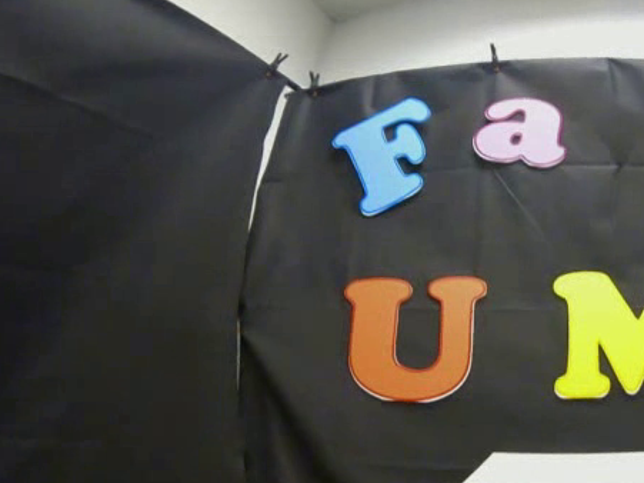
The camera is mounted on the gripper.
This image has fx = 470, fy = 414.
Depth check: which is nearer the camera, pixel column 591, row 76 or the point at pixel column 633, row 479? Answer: point at pixel column 633, row 479
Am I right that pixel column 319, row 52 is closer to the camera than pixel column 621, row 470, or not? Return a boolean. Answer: false
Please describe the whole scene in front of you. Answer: I see black sheeting hung in a corner, with dark clips along its top edge and a white wall above it. Blue, pink, orange and yellow letters are fixed to the sheet on the right, with the yellow one cut off by the edge of the view. A plain white surface shows at the bottom right.
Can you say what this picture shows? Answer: It shows colorful cut-out letters attached to black sheeting that is hung up in front of a white wall.
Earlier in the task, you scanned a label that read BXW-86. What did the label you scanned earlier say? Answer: The label said BXW-86.
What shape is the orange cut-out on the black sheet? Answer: It is shaped like a capital letter U.
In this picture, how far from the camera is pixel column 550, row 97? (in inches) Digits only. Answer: 39.0
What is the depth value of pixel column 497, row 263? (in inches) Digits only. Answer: 34.8
